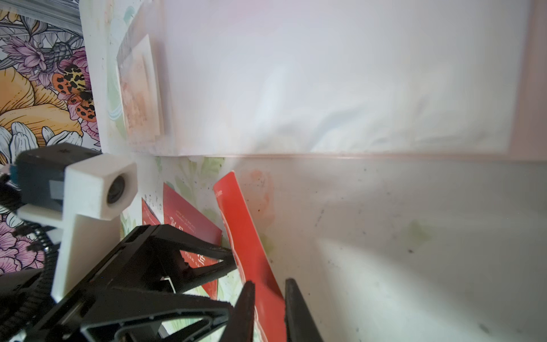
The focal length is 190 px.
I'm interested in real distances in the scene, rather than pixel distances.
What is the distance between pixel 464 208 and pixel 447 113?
0.04 metres

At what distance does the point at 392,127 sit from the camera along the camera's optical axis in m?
0.09

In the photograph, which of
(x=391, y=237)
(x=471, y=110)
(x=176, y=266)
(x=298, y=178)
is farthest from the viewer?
(x=176, y=266)

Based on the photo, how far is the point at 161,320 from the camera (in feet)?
0.39

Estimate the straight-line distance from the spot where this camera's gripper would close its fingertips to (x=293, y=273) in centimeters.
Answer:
5.0

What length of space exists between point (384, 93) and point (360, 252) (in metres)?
0.08

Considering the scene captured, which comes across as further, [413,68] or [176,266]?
[176,266]

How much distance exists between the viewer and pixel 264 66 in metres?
0.12

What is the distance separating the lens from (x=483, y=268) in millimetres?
75

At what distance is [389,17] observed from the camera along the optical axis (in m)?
0.08

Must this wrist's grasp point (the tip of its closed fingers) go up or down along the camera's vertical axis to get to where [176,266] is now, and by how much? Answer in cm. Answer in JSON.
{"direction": "down", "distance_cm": 2.6}

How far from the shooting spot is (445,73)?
73mm

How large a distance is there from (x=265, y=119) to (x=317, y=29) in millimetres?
53

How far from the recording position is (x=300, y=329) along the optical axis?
0.212ft

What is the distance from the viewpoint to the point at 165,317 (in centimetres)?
12.1

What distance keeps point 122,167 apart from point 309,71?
128 mm

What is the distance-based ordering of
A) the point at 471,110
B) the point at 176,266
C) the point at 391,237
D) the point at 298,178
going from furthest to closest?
the point at 176,266
the point at 298,178
the point at 391,237
the point at 471,110

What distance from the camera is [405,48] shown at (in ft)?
0.26

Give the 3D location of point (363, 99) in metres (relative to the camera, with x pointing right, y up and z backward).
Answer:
(0.045, 0.035, -0.091)

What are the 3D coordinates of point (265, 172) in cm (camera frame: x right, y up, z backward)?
(-0.2, 0.4, -14.0)

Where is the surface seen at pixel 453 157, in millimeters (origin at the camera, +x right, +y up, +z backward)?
(73, 8, -75)

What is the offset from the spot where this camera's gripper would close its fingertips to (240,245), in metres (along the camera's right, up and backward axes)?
(-0.019, 0.010, -0.029)

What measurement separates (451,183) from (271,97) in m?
0.10

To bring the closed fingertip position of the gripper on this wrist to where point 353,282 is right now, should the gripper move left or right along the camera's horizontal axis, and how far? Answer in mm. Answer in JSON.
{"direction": "right", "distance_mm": 49}

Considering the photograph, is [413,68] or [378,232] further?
[378,232]

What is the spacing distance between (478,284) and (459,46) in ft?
0.28

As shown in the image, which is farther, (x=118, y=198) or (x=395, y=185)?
(x=118, y=198)
